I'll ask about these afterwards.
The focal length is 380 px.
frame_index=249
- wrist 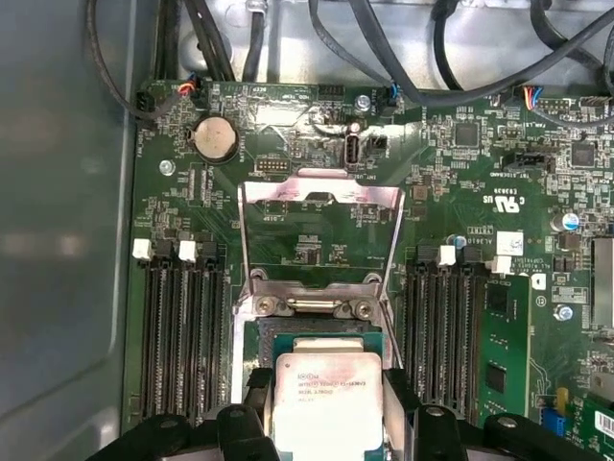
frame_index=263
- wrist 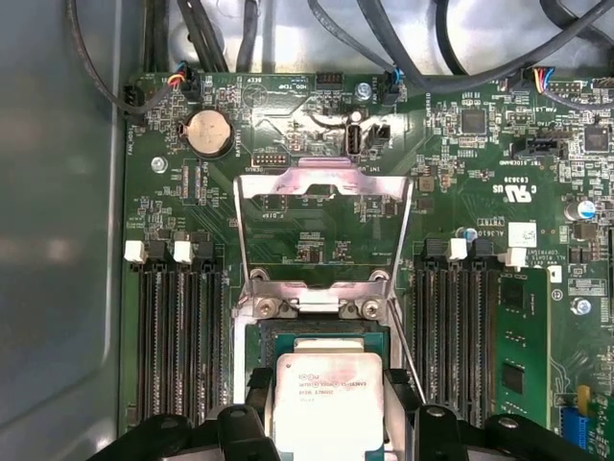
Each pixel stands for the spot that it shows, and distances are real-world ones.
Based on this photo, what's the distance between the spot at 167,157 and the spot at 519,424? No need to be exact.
168 millimetres
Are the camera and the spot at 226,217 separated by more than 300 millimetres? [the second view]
no
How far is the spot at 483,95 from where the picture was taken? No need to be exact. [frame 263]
178 millimetres
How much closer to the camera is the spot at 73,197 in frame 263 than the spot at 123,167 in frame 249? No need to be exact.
38 millimetres
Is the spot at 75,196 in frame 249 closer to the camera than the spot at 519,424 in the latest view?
no
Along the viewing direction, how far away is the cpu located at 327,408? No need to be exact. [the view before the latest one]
152 millimetres
